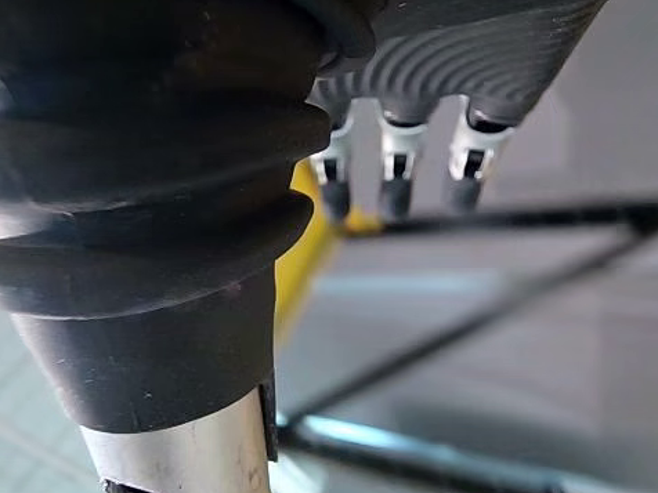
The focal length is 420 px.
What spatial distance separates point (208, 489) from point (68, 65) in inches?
2.84

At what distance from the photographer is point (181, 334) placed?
67mm

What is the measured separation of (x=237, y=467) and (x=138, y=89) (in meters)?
0.068

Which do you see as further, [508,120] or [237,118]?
[508,120]

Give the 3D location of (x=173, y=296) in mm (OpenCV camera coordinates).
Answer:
(-22, 7, 60)

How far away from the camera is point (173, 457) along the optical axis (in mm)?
73

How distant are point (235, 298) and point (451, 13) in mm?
64

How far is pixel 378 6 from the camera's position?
0.069 meters

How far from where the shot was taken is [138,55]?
50 mm

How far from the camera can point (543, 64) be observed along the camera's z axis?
92 millimetres

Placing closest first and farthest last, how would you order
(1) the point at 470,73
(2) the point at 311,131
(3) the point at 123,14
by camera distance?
(3) the point at 123,14 → (2) the point at 311,131 → (1) the point at 470,73

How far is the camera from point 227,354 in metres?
0.072

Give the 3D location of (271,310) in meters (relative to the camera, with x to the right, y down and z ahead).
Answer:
(-0.011, 0.012, 0.079)

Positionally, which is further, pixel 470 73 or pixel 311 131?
pixel 470 73

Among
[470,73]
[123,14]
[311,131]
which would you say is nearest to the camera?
[123,14]

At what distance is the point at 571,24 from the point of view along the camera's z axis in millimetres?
79

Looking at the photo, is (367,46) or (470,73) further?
(470,73)

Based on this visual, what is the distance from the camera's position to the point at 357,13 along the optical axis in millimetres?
64

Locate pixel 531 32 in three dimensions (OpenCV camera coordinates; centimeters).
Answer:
(4.0, -4.2, 8.2)

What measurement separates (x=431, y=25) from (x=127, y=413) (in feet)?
0.289

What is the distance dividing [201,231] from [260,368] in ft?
0.103

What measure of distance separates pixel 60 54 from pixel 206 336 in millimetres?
43

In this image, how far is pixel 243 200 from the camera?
6.4 centimetres
